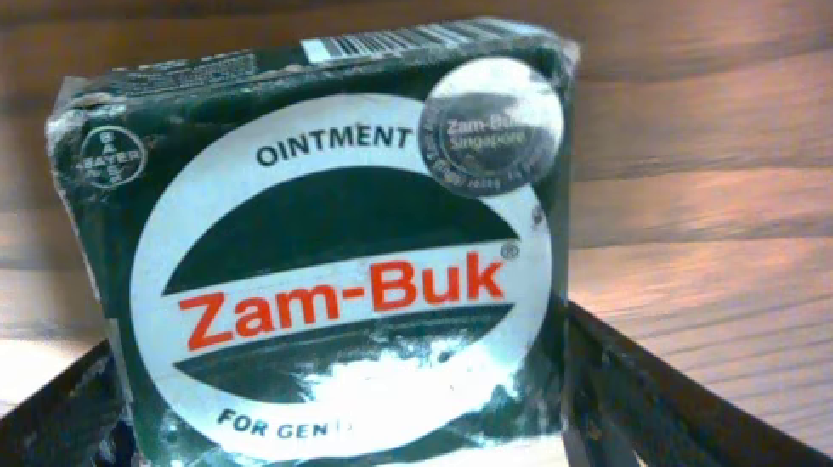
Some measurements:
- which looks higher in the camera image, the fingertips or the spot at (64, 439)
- the fingertips
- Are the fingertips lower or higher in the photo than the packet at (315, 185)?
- lower
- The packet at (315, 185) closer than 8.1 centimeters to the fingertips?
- yes
